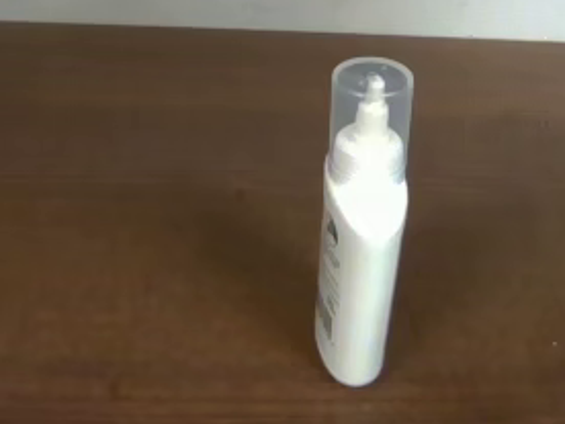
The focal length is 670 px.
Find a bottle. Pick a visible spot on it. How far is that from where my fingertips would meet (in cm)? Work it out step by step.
Where the fingertips would meet: pixel (286, 350), depth ≈ 9.5 cm
Bottle: pixel (365, 191), depth ≈ 24.5 cm
Forward = object depth − fingertip depth = 24.5 − 9.5 = 15.0 cm
Right of the fingertips ≈ 2.7 cm
Down from the fingertips ≈ -0.6 cm
Straight-line distance = √(forward² + right² + down²) = √(15.0² + 2.7² + (-0.6)²) = 15.3 cm
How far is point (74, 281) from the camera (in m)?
0.338
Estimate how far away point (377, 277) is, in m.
0.251
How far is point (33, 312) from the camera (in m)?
0.320
